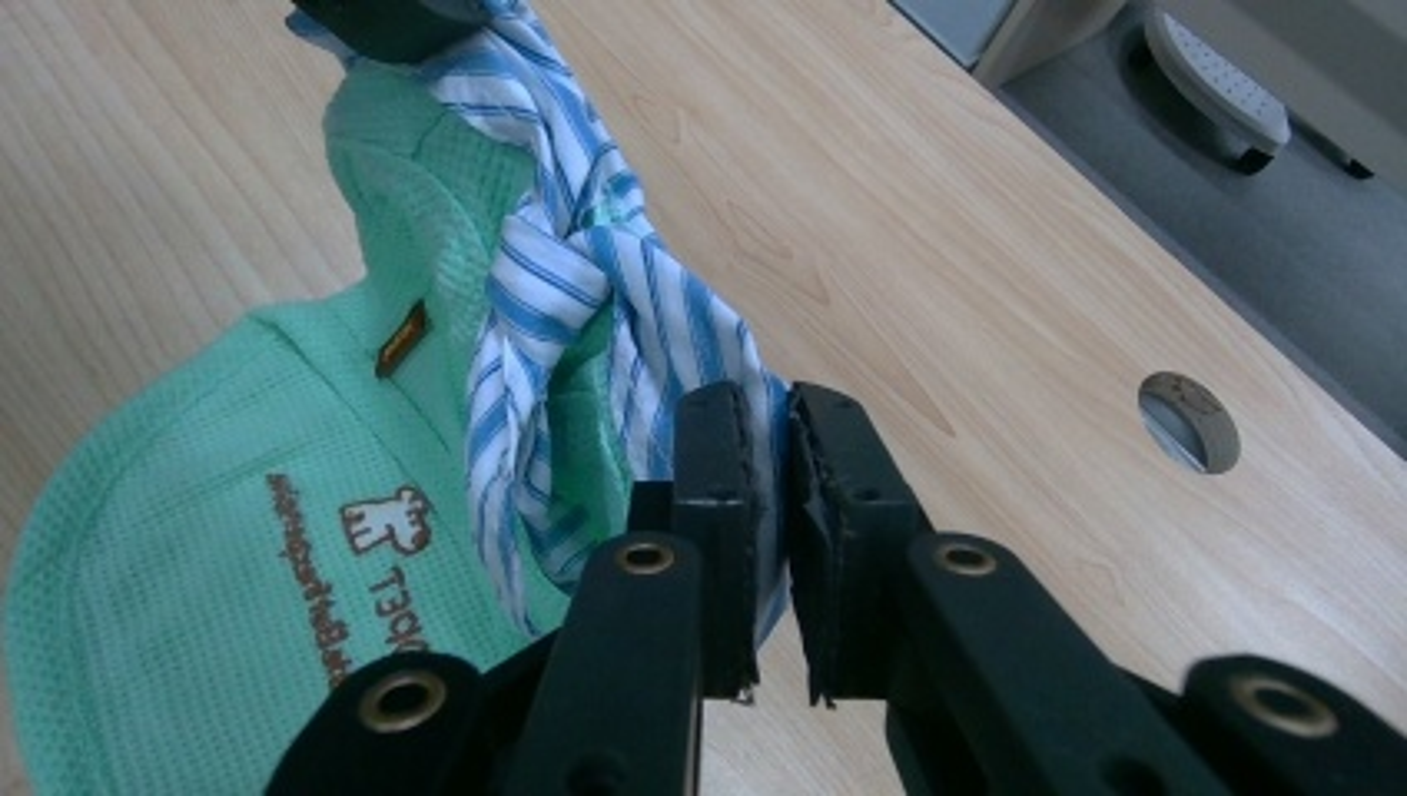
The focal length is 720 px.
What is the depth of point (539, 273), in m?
0.100
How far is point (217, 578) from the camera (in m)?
0.194
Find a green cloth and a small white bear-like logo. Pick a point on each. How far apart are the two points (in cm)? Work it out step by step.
Green cloth: at (247, 548), depth ≈ 19.9 cm
Small white bear-like logo: at (379, 522), depth ≈ 21.0 cm
Difference in the image plane ≈ 3.3 cm
Depth difference = 21.0 - 19.9 = 1.1 cm
Total distance = √(difference in the image plane² + depth difference²) = √(3.3² + 1.1²) = 3.5 cm
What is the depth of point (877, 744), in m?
0.216
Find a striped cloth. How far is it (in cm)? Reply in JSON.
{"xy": [582, 263], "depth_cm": 10.1}
